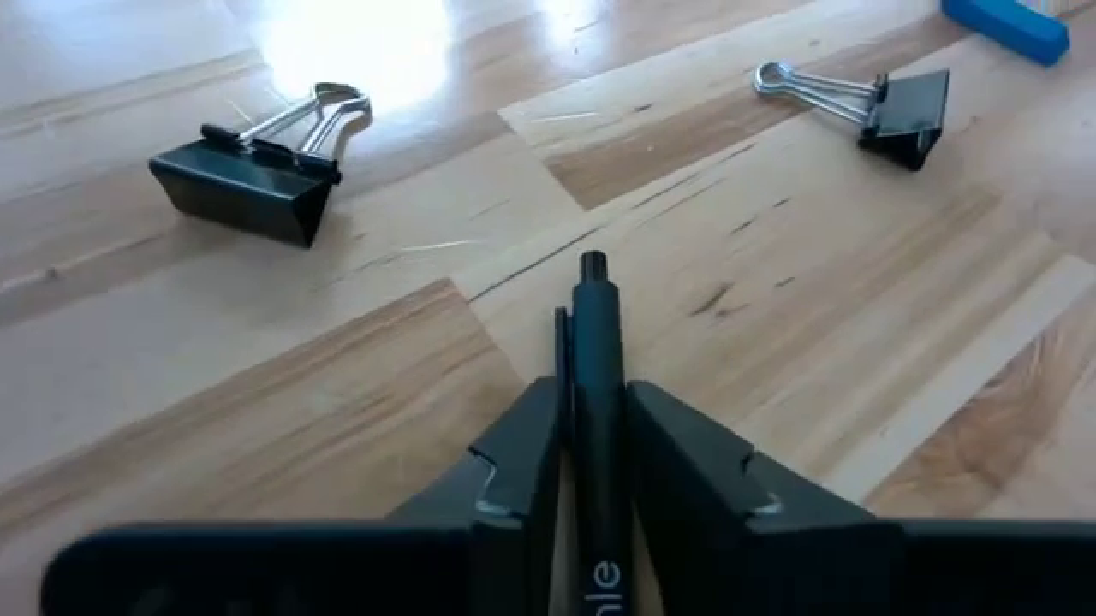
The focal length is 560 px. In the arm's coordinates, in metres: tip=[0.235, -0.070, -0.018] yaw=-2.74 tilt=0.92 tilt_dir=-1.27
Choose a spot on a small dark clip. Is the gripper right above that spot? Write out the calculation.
Small dark clip: pixel (252, 185)
Where the gripper would land: (602, 409)
Gap right in the image ≈ -0.076 m
Gap up in the image ≈ 0.044 m
Image right, in the arm's axes = (cos(yaw), sin(yaw)) = (cos(-2.74), sin(-2.74)) = (-0.920, -0.391)
Image up, in the arm's axes = (-sin(yaw), cos(yaw)) = (0.391, -0.920)
Move = gap right × image right + gap up × image up = -0.076 × (-0.920, -0.391) + 0.044 × (0.391, -0.920) = (0.087, -0.011) m
Target = tip + move = (0.235, -0.070) + (0.087, -0.011) = (0.322, -0.081) m
Length of the move = √(0.087² + (-0.011)²) = 0.088 m
Lined up (within 0.02 m)? 0.088 ≥ 0.02, so no
